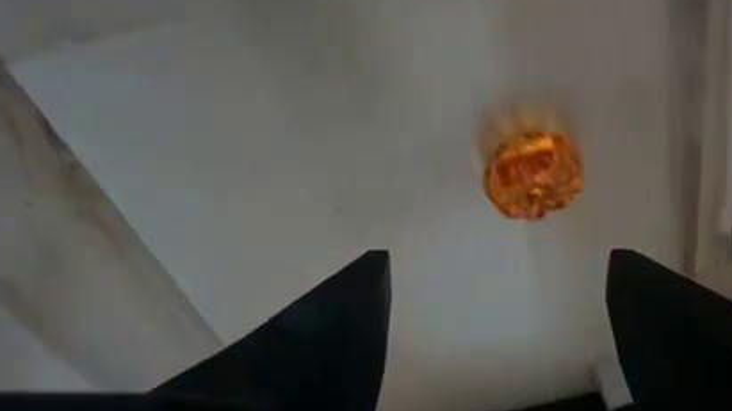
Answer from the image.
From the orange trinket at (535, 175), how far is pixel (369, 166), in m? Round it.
0.04 meters.
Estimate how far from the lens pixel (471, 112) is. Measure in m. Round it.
0.12 meters.
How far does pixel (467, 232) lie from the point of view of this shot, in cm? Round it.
15 centimeters.
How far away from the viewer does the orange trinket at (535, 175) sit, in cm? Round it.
13 centimeters.
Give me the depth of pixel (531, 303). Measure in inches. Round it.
6 inches.
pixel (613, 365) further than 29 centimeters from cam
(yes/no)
No.
